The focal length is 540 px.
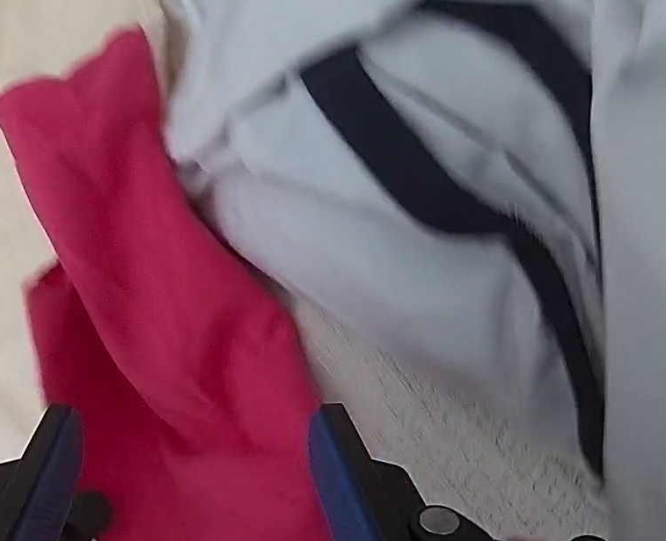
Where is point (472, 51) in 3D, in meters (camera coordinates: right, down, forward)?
(0.030, -0.042, 0.098)

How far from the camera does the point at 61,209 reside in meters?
0.16

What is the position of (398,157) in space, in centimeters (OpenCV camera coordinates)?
(1.3, -2.2, 10.4)

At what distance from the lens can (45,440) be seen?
8.8 centimetres

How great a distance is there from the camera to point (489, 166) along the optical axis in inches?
3.92

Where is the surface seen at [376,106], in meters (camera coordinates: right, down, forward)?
(0.010, -0.033, 0.105)

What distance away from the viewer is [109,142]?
16.7cm

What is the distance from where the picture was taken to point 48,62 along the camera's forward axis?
1.093 ft

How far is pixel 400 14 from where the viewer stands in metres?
0.10

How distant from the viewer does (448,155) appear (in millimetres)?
101

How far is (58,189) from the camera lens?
0.517 feet

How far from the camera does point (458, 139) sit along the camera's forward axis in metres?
0.10
